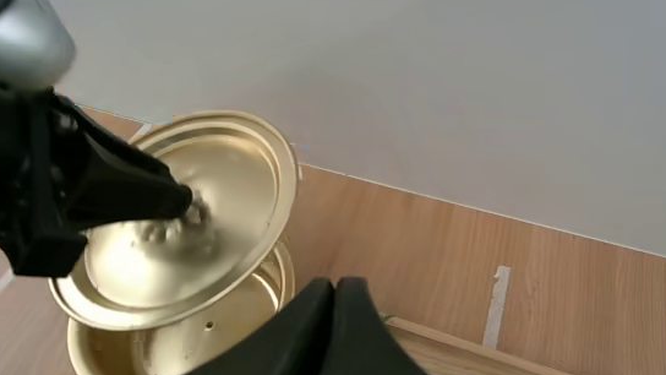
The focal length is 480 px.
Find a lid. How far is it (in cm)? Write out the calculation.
Pixel: (145, 275)
Endpoints: (123, 329), (251, 115)
Span in pixels = sqrt((251 - 123)^2 + (329 - 115)^2) = 249 px
Actual span: about 16.4 cm
Depth = focal length * actual span / span in pixels = 480 * 16.4 / 249 = 31.6 cm
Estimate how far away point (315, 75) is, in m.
0.426
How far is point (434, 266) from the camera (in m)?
0.458
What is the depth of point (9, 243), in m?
0.193
